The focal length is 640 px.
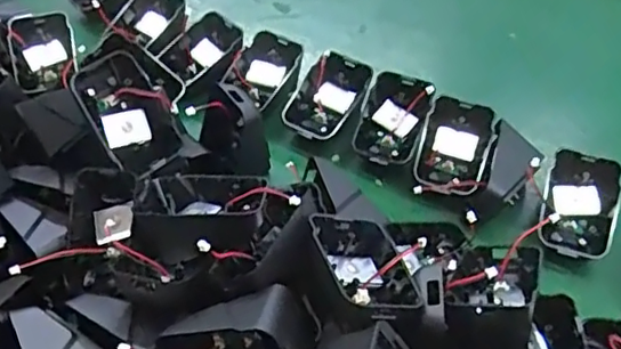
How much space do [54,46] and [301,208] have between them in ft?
0.92

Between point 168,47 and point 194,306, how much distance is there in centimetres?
25.6

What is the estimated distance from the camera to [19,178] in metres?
0.39

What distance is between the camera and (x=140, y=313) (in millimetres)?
328

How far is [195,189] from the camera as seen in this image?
374 millimetres

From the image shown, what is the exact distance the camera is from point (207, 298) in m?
0.33

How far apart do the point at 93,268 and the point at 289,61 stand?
0.700 ft

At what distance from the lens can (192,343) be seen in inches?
12.34

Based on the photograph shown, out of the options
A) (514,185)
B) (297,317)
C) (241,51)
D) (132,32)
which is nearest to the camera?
(297,317)

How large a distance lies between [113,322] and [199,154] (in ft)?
0.38

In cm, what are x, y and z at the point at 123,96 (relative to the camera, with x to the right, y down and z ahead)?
(-11.2, -4.7, 38.6)

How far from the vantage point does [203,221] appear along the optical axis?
13.11 inches

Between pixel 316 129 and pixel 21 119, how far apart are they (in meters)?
0.20

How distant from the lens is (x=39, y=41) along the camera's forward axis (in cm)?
49.6

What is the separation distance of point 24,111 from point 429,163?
26.3 centimetres

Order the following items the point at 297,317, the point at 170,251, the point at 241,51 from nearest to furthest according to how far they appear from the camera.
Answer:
1. the point at 297,317
2. the point at 170,251
3. the point at 241,51

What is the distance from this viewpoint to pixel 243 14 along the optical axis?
1.960 ft

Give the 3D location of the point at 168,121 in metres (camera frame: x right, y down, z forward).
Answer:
(-0.087, -0.033, 0.394)

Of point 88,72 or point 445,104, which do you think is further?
point 445,104

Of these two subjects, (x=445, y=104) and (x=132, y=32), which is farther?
(x=132, y=32)

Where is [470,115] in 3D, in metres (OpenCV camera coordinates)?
(0.112, -0.041, 0.449)

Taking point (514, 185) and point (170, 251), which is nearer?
point (170, 251)

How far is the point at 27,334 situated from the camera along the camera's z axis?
1.074 ft
